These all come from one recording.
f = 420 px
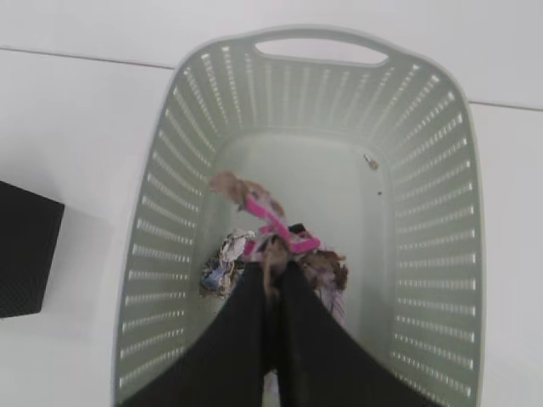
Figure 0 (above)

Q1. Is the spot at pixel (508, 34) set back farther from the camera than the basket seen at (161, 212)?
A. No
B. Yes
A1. B.

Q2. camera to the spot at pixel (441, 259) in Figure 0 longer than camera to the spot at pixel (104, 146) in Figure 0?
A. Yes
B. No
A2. B.

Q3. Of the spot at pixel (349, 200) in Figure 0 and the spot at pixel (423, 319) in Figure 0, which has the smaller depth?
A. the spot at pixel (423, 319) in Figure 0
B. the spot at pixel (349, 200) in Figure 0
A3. A.

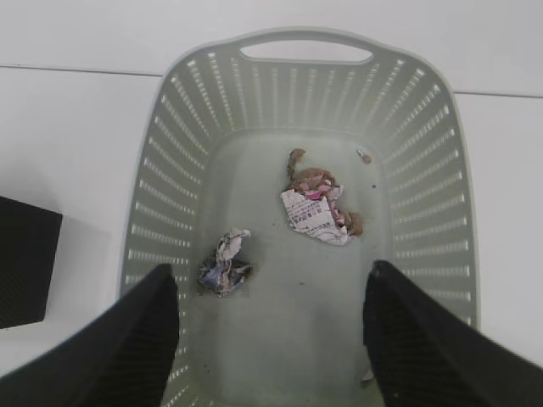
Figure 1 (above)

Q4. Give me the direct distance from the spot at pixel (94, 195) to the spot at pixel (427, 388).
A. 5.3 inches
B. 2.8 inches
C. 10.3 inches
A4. C.

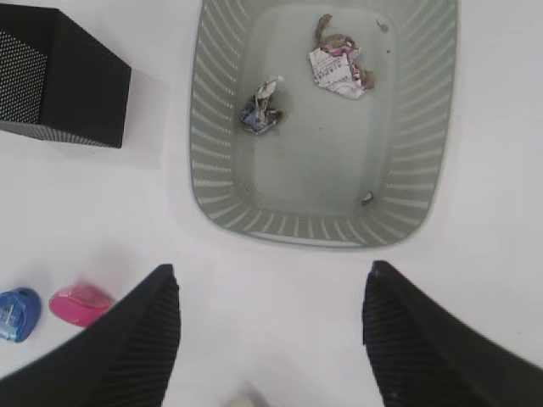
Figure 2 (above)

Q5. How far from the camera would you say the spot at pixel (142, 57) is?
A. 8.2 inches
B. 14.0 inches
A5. B.

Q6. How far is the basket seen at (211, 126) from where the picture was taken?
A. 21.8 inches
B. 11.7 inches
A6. B.

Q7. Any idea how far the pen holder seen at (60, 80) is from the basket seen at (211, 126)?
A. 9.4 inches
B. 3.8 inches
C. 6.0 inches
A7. B.

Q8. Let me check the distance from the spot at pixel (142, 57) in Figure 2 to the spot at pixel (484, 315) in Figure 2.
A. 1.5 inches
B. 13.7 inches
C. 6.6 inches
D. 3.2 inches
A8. B.

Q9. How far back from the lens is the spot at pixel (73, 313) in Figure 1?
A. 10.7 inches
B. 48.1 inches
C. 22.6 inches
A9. A.

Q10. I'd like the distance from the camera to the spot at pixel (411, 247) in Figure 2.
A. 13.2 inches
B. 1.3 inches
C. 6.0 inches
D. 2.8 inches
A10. A.

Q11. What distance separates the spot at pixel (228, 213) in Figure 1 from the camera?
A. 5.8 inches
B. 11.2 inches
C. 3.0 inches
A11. B.

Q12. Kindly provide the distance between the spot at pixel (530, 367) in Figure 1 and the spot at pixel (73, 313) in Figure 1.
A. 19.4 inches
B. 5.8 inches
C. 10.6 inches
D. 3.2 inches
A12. C.

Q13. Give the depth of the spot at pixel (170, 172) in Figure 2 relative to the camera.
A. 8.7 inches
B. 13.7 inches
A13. B.

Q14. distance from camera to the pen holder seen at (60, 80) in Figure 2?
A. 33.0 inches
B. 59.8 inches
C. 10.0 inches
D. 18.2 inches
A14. C.

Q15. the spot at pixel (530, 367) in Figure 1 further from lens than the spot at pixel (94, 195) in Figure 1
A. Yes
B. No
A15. B.

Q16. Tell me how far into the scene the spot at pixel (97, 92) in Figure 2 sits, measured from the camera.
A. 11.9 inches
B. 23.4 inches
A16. A.

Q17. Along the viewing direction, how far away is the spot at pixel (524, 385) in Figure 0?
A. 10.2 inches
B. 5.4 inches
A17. A.

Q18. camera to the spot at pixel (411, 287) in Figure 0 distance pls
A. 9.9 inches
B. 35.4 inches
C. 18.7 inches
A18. A.

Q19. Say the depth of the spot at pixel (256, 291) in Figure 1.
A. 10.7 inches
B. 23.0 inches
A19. A.

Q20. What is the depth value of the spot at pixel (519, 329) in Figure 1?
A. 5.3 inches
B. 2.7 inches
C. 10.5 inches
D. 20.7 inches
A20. C.

